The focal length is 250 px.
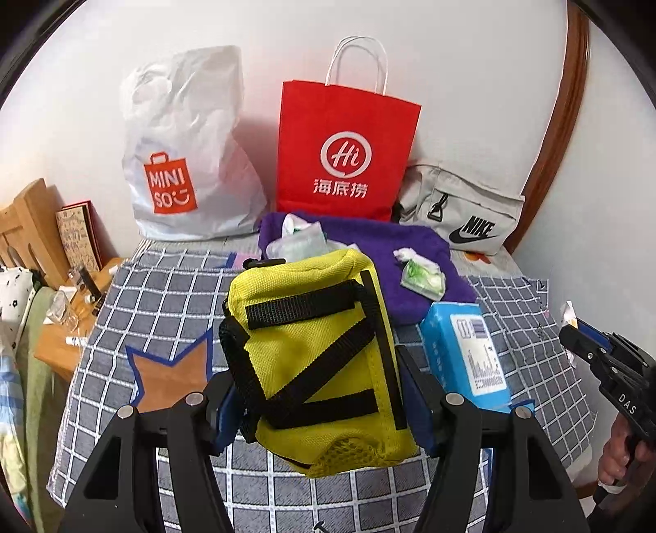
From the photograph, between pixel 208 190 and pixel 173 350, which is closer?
pixel 173 350

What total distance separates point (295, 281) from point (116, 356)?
30.4 cm

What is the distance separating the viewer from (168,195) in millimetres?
309

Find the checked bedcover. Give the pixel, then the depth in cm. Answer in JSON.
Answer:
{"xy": [171, 294], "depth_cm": 32.6}

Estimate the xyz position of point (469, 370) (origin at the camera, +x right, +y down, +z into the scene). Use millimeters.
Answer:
(171, 100, 250)

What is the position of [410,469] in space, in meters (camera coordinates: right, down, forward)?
(0.096, 0.206, 0.214)

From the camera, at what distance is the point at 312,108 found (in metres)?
0.319

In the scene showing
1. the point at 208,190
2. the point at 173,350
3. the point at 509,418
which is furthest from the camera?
the point at 208,190

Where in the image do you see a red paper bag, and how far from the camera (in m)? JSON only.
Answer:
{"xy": [344, 151], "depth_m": 0.374}

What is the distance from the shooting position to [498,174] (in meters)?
0.528

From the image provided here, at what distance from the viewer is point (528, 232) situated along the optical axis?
59.7cm

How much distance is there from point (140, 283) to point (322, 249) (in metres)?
0.292

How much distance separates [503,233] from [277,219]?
52.0cm

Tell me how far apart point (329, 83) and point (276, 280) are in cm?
46.7

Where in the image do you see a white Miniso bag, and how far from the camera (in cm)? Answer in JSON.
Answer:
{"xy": [185, 164], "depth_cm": 27.8}

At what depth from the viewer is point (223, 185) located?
1.063 ft

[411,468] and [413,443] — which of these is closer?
[413,443]

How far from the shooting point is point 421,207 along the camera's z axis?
1.569 ft

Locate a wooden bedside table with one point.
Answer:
(62,340)

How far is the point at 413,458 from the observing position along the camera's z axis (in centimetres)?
22.3

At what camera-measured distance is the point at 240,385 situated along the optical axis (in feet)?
0.284
